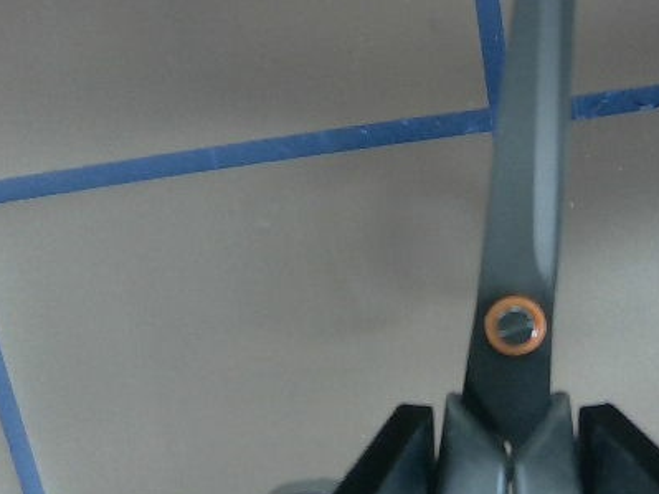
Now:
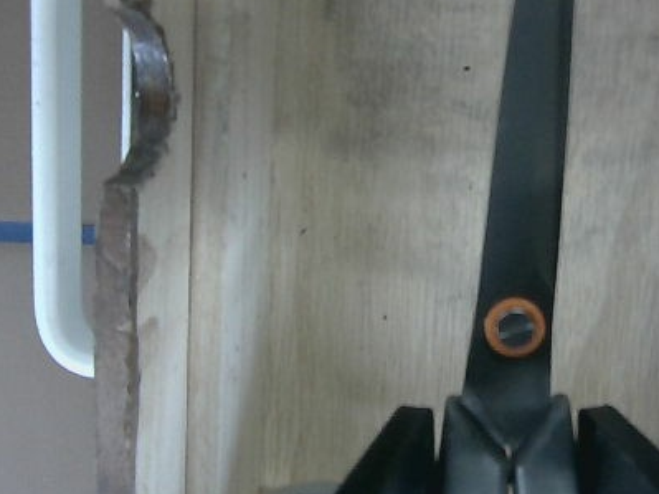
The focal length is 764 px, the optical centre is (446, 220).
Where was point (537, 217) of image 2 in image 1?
moved
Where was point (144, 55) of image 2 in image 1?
out of view
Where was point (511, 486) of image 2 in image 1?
moved
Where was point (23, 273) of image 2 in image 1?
out of view
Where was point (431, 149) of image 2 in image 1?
out of view
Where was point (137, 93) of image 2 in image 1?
out of view
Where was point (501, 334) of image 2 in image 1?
moved
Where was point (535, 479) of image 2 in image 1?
moved
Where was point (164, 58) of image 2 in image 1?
out of view
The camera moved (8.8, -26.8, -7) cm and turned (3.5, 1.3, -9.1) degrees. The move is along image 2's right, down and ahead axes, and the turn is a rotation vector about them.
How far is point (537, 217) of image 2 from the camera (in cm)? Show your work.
Match in image 1: it moved, so can't triangulate
Depth by eye ~ 13.6 cm
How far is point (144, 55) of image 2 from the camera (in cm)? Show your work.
Match in image 1: out of view, so can't triangulate
Depth by eye ~ 18.6 cm
